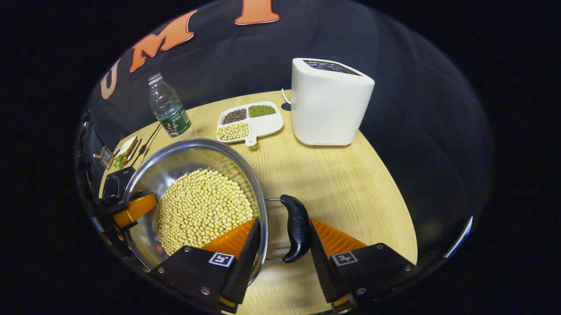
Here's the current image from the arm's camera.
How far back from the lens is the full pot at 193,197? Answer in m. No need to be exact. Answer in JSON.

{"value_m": 0.20}

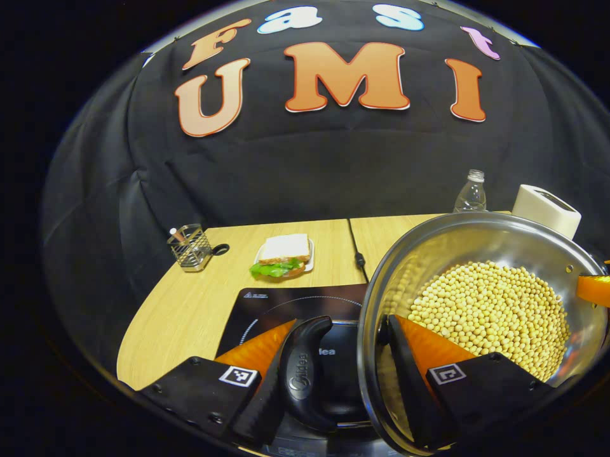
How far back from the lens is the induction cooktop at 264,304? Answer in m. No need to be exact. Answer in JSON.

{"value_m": 0.28}

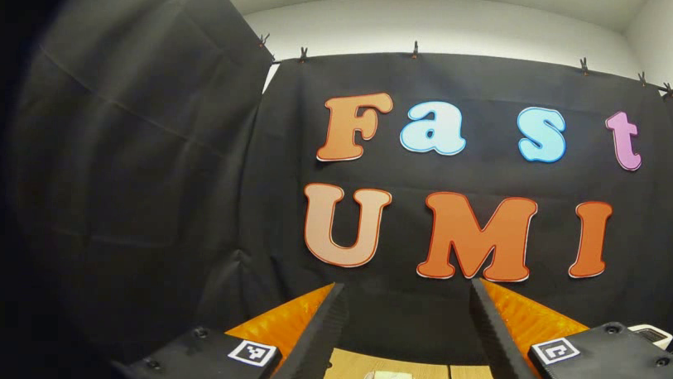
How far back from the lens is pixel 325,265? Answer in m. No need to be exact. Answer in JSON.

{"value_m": 0.84}

